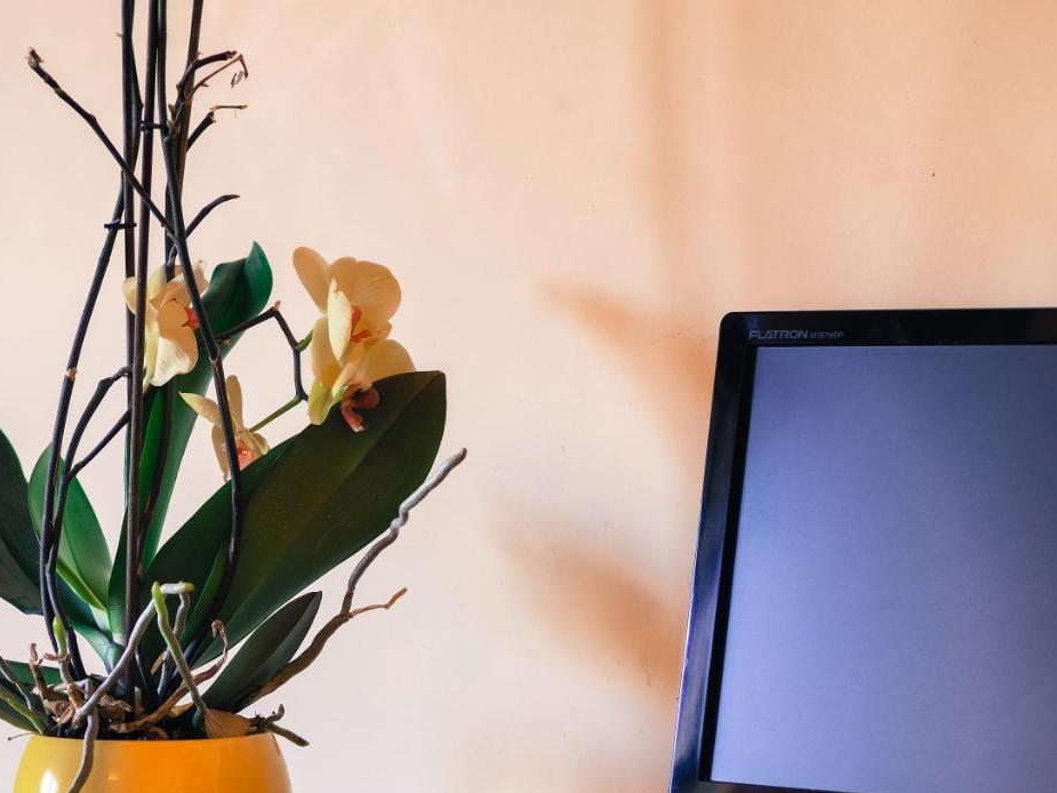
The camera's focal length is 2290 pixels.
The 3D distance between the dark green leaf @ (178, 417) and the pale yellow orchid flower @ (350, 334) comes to 0.13 meters.
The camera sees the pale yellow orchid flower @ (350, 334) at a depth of 1.17 meters.
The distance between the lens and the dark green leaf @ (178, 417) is 1.26 meters.
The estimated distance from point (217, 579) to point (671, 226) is 0.34 meters.
